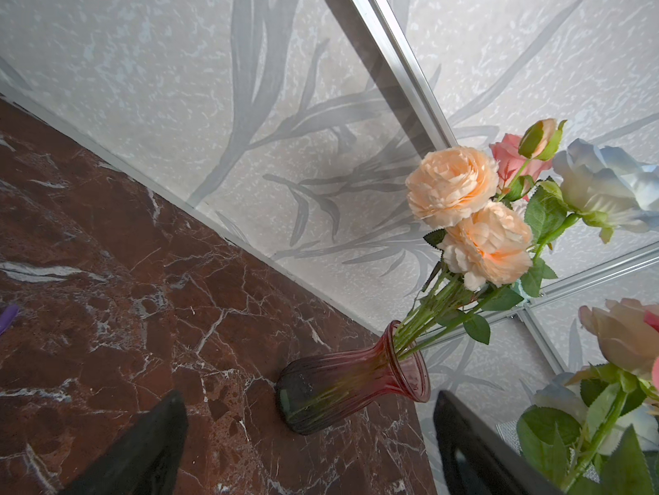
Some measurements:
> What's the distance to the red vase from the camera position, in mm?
399 millimetres
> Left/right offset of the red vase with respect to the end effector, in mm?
right: 37 millimetres
